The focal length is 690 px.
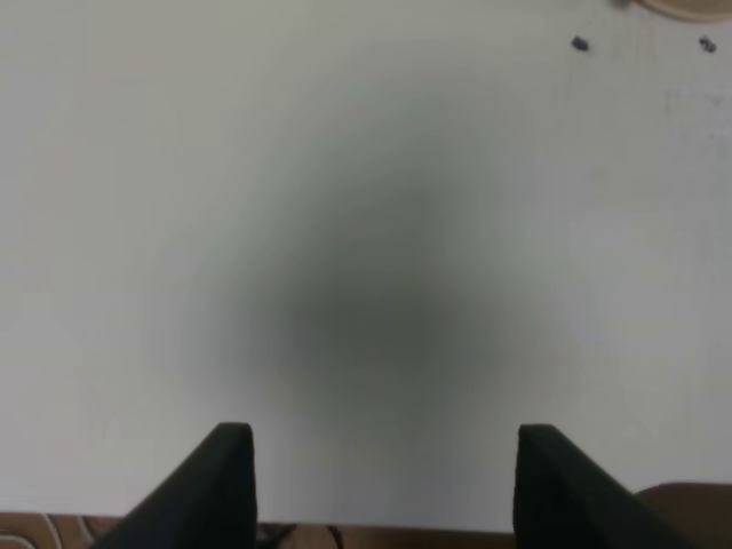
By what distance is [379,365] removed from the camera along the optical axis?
322 mm

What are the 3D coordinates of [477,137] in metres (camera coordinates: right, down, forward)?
(0.057, -0.067, 0.356)

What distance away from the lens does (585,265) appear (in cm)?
34.3

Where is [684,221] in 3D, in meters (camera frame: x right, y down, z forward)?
(0.160, -0.024, 0.353)

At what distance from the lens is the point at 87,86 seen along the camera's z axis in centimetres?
34.5

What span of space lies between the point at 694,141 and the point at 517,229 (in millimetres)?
109

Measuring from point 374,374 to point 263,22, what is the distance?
0.19 metres

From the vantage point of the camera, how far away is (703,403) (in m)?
0.33

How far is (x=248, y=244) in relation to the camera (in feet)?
1.09

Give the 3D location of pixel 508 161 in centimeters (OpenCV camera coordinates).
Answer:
(7.2, -5.5, 35.4)

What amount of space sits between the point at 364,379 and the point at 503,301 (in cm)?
7.7

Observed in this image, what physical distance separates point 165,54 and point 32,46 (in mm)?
64

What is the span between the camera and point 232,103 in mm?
349

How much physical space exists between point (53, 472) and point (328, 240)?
15.8 cm

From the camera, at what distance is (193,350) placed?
0.32m

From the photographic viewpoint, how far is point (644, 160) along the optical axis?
0.36 metres

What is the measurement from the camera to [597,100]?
0.37m

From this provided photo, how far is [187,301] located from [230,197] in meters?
0.06
